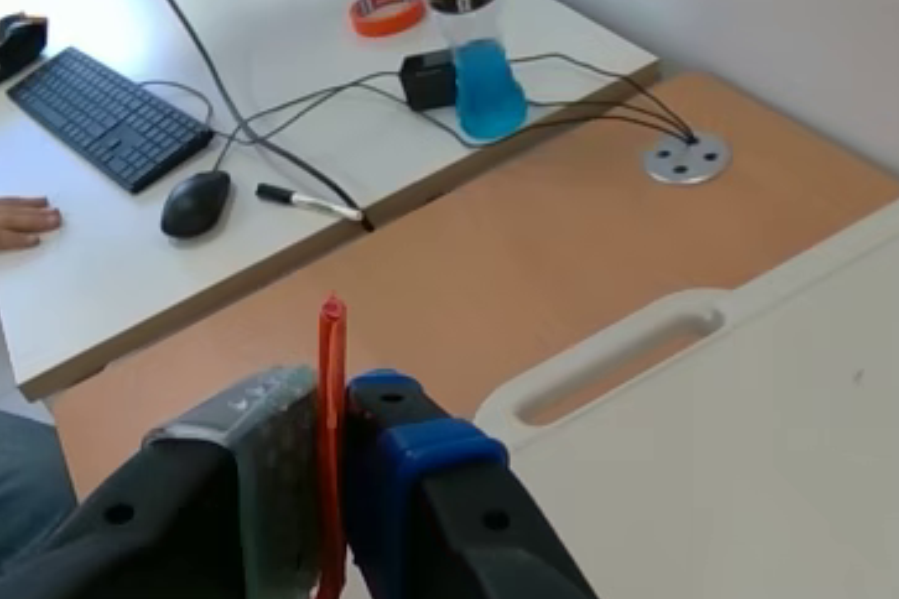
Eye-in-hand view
In the picture, is the blue solution further left or further right than the keyboard at column 127, row 129?
1) left 2) right
=> 2
Hey, can you tell me if the blue solution is wider than 3 cm?
1) Yes 2) No
=> 1
